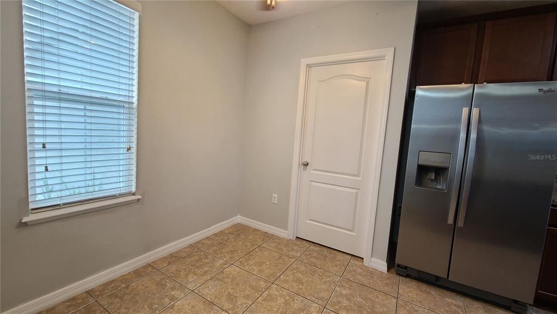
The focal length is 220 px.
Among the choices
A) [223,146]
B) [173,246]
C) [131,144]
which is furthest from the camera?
[223,146]

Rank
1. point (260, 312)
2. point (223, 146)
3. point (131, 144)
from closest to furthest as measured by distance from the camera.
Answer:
point (260, 312), point (131, 144), point (223, 146)

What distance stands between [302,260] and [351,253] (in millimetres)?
562

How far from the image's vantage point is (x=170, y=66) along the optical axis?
202cm

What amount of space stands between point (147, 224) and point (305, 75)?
223cm

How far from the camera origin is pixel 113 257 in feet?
5.86

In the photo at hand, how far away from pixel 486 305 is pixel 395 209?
1053mm

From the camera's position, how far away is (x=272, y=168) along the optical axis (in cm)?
278

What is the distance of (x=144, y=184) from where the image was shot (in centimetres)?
194

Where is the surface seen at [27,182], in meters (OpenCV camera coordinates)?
(-1.56, 0.16, 1.34)

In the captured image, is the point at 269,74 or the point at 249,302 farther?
the point at 269,74

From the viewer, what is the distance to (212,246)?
2.37 metres

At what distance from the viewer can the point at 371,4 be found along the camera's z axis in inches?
82.1

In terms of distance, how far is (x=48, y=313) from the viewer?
141 centimetres

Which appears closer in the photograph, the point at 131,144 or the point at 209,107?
the point at 131,144

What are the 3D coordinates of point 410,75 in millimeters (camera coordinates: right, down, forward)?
(1462, -898, 2387)

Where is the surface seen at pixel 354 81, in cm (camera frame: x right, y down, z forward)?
(79, -79, 226)

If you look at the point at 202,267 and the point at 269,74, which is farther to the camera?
the point at 269,74

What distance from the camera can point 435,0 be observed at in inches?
80.9

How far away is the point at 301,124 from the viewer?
8.33 feet

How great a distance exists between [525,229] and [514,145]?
2.07 feet

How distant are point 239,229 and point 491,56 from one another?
3.30 m

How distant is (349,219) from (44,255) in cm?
251
